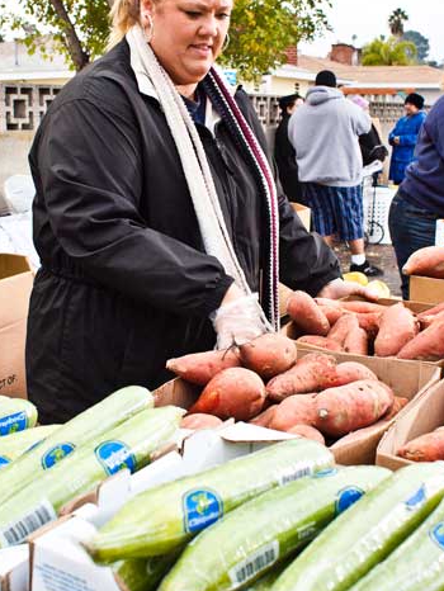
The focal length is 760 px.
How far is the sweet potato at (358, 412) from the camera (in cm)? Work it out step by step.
Edges: (312, 421), (393, 394)
Physical size: about 20.1 cm
Apparent size = sqrt((393 - 312)^2 + (421 - 394)^2) = 85 px
Depth = focal length * physical size / apparent size = 760 * 20.1 / 85 = 179.7 cm
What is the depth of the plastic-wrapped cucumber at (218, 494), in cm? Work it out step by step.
Edges: (90, 554), (316, 441)
Physical size: about 38.0 cm
Apparent size = sqrt((316 - 90)^2 + (554 - 441)^2) = 253 px
Depth = focal length * physical size / apparent size = 760 * 38.0 / 253 = 114.2 cm
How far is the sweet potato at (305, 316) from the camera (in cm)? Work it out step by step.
Edges: (291, 292), (324, 336)
Physical size: about 17.6 cm
Apparent size = sqrt((324 - 291)^2 + (336 - 292)^2) = 55 px
Depth = focal length * physical size / apparent size = 760 * 17.6 / 55 = 243.2 cm
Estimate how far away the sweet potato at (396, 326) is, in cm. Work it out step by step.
Edges: (396, 303), (395, 355)
Physical size: about 16.1 cm
Apparent size = sqrt((396 - 395)^2 + (355 - 303)^2) = 52 px
Depth = focal length * physical size / apparent size = 760 * 16.1 / 52 = 235.3 cm
